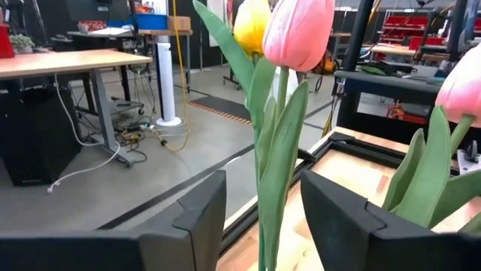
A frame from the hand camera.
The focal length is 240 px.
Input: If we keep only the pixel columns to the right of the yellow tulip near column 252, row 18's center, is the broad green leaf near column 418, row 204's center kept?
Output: yes
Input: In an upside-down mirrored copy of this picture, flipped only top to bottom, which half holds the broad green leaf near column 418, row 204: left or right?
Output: right
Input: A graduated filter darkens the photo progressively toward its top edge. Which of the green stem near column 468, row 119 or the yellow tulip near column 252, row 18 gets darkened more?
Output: the yellow tulip
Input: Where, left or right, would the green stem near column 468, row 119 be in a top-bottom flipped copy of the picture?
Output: right
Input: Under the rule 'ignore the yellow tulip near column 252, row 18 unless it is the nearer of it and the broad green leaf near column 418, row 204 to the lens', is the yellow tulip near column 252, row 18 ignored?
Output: yes
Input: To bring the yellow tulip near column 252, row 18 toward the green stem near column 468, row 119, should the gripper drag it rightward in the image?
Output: yes
